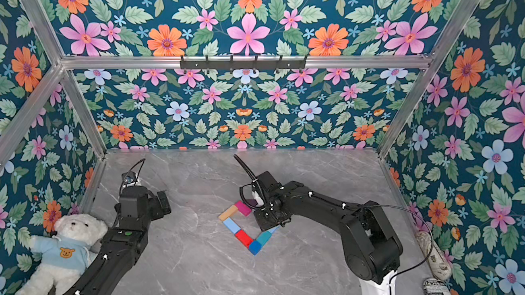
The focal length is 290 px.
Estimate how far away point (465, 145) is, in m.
0.846
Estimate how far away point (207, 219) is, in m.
1.024
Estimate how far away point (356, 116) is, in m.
1.137
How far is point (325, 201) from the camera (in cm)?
64.2
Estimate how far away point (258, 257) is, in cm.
93.6
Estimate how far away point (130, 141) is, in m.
1.231
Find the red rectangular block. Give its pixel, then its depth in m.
(242, 237), 0.979 m
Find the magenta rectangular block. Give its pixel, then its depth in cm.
(242, 207), 102.9 cm
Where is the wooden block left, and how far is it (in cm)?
(232, 209), 103.0 cm
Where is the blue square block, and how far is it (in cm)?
(255, 246), 94.6 cm
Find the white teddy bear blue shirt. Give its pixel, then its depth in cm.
(62, 254), 84.9 cm
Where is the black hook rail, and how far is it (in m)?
(187, 61), 0.935 m
